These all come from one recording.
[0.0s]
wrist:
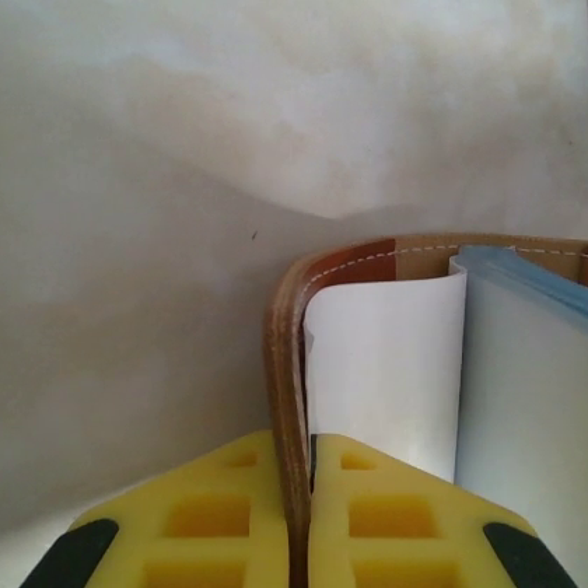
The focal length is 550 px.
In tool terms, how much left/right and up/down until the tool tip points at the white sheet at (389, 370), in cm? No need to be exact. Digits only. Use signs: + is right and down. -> 2, 0
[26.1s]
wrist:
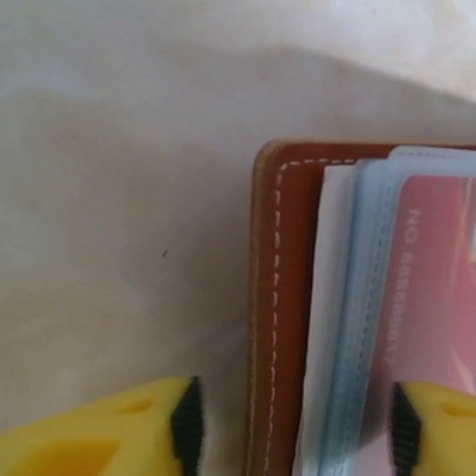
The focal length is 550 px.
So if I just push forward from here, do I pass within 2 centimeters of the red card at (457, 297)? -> Nope.
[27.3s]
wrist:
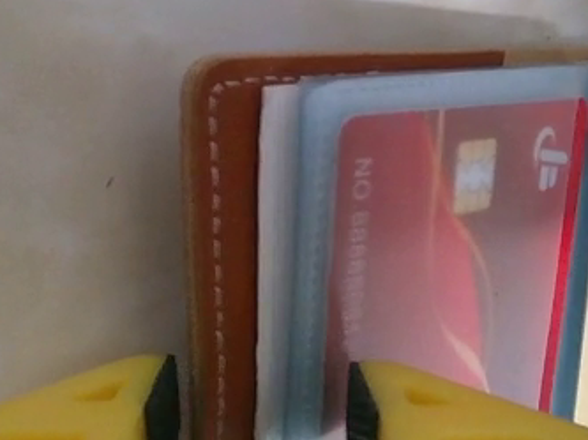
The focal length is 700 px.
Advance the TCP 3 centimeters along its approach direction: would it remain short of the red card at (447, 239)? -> Nope.
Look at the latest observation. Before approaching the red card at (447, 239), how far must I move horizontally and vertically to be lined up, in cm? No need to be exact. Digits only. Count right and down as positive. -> 3, -1
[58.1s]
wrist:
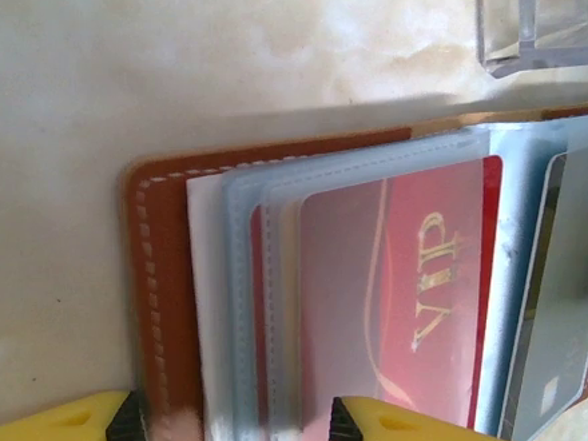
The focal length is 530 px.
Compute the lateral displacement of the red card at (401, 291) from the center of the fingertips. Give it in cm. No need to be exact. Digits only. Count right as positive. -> 3
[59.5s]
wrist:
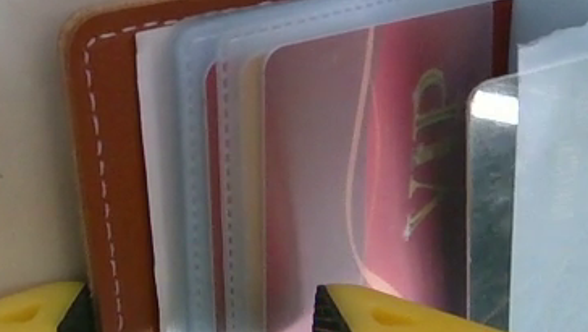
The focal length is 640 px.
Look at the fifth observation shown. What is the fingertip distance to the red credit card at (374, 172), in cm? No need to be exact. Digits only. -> 3
